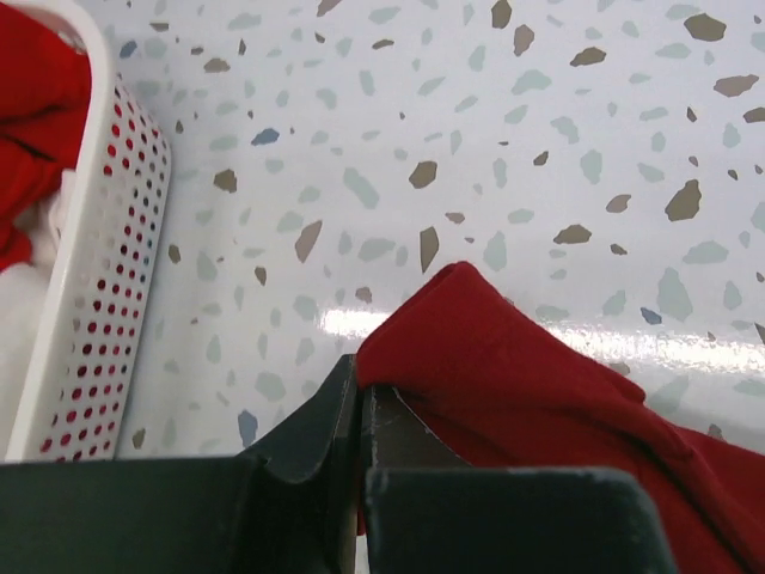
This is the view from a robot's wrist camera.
Which direction and how far sideways to align the fingertips with the red cloth near (46, 77)? Reply in plain English.
Measured sideways from the fingers, the position of the red cloth near (46, 77) is 17.2cm left.
How far forward is the red cloth near (46, 77), measured from the fingertips along where the gripper points? Reply in plain English.
The approach-axis offset between the TCP and the red cloth near (46, 77) is 16.6cm.
